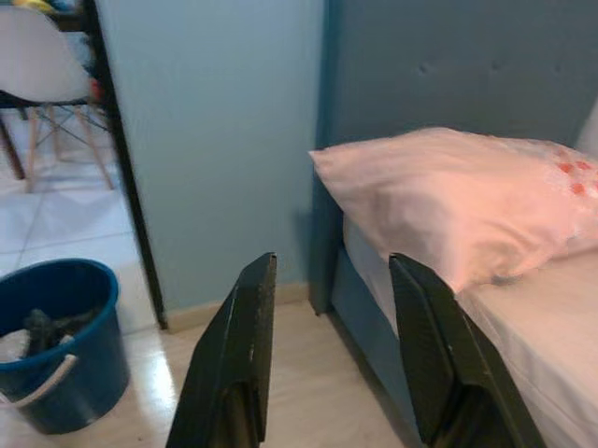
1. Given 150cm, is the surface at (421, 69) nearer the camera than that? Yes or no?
yes
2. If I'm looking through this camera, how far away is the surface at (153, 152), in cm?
Approximately 78.6cm.
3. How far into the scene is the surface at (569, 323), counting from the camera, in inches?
20.1in.
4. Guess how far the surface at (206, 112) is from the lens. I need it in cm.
It's about 77.1cm away.
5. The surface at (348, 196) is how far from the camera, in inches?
26.9in, roughly.
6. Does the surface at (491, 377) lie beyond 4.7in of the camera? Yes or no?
no
